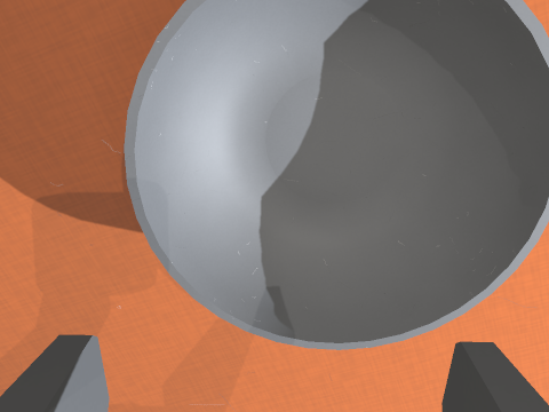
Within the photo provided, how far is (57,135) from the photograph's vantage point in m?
0.180

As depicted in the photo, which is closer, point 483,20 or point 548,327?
point 483,20

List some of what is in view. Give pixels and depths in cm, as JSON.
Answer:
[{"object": "bowl", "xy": [347, 160], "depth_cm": 17.6}]

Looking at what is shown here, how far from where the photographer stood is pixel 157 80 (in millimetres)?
135

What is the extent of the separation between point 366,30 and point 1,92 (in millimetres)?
131

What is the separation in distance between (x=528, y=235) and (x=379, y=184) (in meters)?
0.054

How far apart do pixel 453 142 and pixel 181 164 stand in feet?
0.311

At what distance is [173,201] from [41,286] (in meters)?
0.091

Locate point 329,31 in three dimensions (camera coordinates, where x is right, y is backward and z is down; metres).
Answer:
(0.018, -0.154, -0.057)

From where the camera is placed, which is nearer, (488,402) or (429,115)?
(488,402)

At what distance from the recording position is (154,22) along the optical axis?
16.2 centimetres

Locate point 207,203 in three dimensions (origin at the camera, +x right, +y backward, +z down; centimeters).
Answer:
(-2.4, -17.2, -0.1)

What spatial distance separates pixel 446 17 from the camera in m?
0.139

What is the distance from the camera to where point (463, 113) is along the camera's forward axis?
160 millimetres

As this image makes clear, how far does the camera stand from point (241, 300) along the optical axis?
6.65 inches

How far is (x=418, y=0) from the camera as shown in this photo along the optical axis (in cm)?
13.8

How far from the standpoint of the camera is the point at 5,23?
164mm
